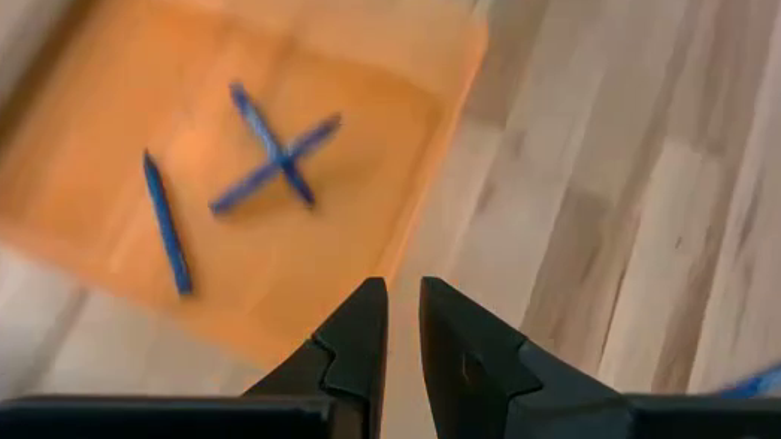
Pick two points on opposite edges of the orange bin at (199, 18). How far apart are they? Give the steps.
True size ≈ 25.2 cm
Edges: (44, 48), (417, 210)
Size in the image = √((417 − 44)² + (210 − 48)²) = 407 px
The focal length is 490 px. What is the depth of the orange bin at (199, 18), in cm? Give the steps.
Distance = focal length × true size ÷ size in the image = 490 × 25.2 ÷ 407 = 30.3 cm
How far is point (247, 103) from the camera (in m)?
0.290
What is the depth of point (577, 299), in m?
0.259
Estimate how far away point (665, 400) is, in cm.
3.7
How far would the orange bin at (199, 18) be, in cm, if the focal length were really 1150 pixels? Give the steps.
Distance = focal length × true size ÷ size in the image = 1150 × 25.2 ÷ 407 = 71.2 cm
